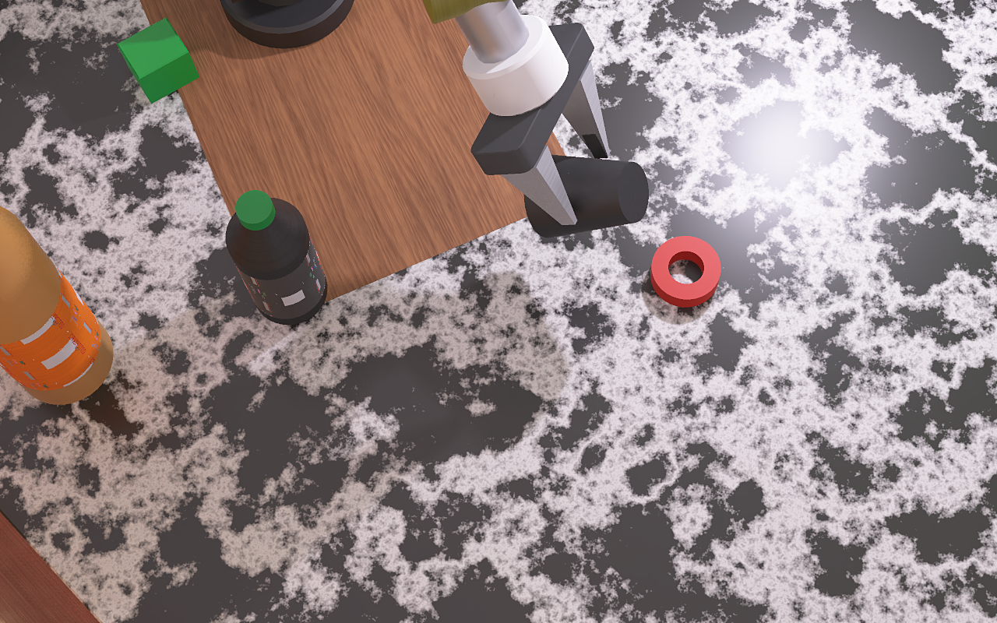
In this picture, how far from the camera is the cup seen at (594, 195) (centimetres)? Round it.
I'd estimate 125 cm.
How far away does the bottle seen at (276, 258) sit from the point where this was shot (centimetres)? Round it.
Approximately 126 cm.
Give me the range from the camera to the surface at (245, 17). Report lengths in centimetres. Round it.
I'd say 146 cm.
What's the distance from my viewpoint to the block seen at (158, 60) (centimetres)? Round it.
The camera is 143 cm from the block seen at (158, 60).
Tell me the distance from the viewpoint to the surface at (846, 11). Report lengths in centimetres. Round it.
The camera is 147 cm from the surface at (846, 11).
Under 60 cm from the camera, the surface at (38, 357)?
No
